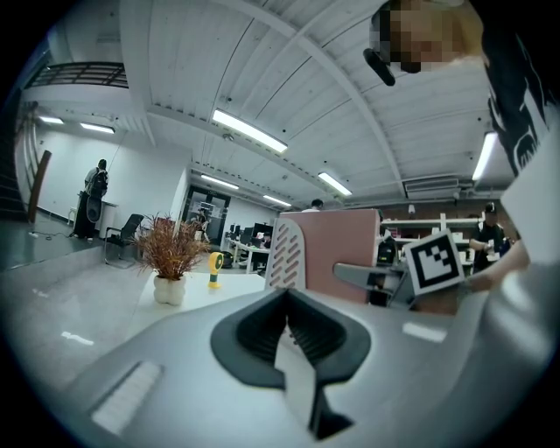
**Measure the straight-line distance from the surface at x=213, y=108 to the surface at x=386, y=184.**
4.07 metres

**How far is the surface at x=206, y=277 from me, looking through this camera?**
Depth: 0.58 metres.

**How far into the scene is the surface at x=386, y=184, counting from the camera?**
Roughly 2.82 metres.

**Estimate depth: the surface at x=377, y=124.**
I'd say 1.30 metres.

**Can you tell how far the surface at x=336, y=186 is from the camera?**
It's about 2.95 metres away.

**please estimate depth for the surface at x=224, y=227**
4.74 metres or so.

